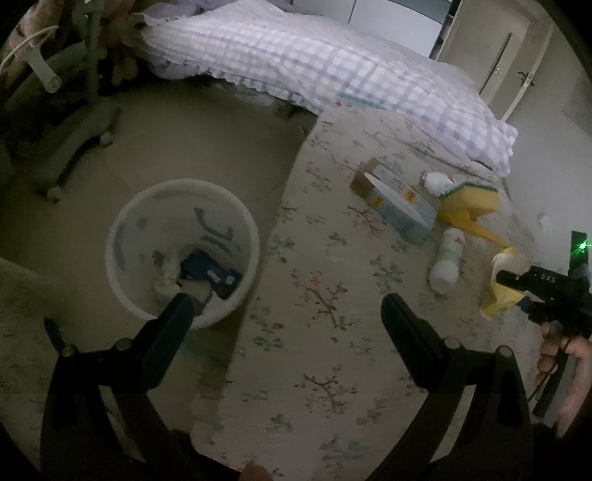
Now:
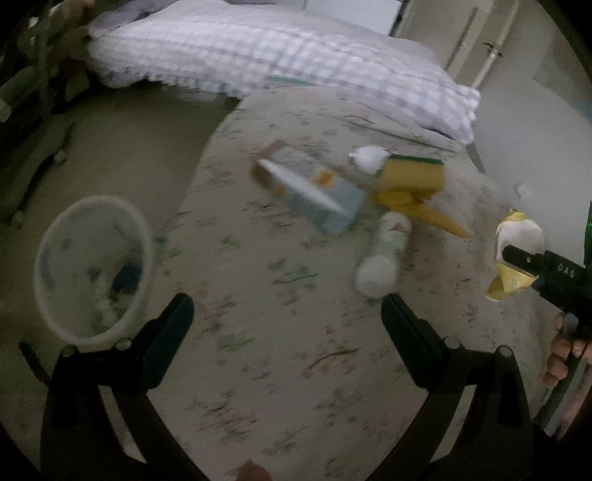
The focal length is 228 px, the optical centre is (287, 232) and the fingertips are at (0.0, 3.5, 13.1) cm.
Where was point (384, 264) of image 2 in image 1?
[452, 269]
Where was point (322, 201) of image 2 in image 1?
[410, 213]
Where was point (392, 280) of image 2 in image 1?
[454, 282]
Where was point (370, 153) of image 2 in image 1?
[438, 179]
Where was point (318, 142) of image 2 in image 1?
[392, 163]
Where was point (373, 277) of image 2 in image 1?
[444, 277]
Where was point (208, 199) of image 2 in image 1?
[313, 199]
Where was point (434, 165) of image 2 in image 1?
[493, 192]
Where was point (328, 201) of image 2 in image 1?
[415, 215]
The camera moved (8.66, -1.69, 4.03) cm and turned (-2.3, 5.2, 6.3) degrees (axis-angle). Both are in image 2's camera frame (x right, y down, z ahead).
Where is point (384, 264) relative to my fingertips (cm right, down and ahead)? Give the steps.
In image 1: (452, 269)
Lens distortion: too large to triangulate
Depth ~ 18.8 cm
Right of the camera ~ 8.6 cm
Down from the camera ~ 2.8 cm
Offset = (right, down, depth) - fingertips = (8.6, 2.8, 18.8) - (0.0, 3.5, 13.1) = (8.6, -0.7, 5.7) cm
Would closing now pinch that exact spot? no
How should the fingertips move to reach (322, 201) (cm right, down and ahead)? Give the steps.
In image 1: (410, 213)
Lens distortion: too large to triangulate
Depth ~ 21.1 cm
Right of the camera = (x - centre x) * depth / focal length = (322 - 287) * 21.1 / 228 = 3.2 cm
Down from the camera = (y - centre y) * depth / focal length = (201 - 232) * 21.1 / 228 = -2.9 cm
Offset = (right, down, depth) - fingertips = (3.2, -2.9, 21.1) - (0.0, 3.5, 13.1) = (3.2, -6.4, 8.0) cm
Would closing now pinch that exact spot? no
